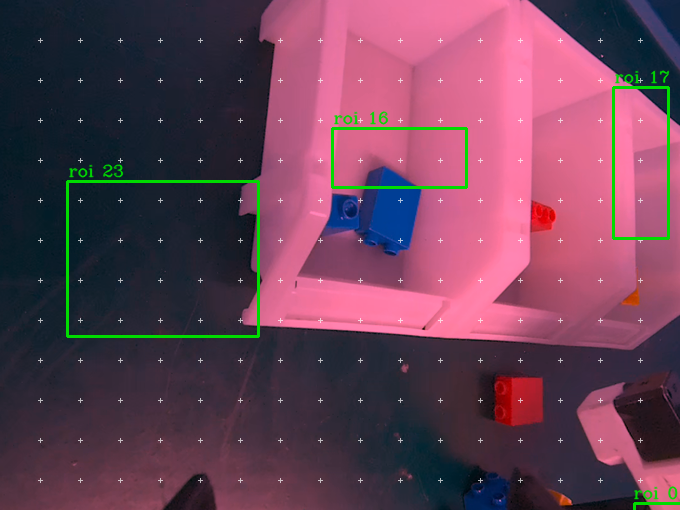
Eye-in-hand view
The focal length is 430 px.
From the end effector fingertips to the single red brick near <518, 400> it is 25.0cm.
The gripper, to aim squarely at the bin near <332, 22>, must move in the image up.
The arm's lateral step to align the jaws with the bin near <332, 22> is 0.9cm left.
